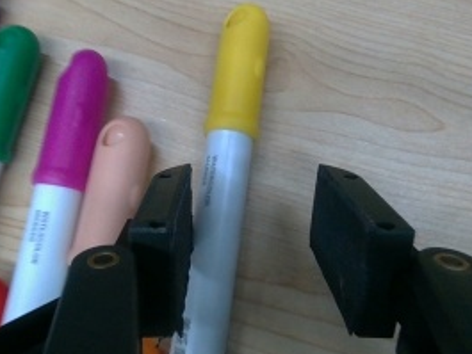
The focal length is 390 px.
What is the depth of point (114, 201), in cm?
11.2
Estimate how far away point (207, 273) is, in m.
0.11
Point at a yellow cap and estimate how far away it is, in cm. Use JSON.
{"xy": [243, 50], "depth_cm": 12.0}
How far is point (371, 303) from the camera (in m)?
0.07
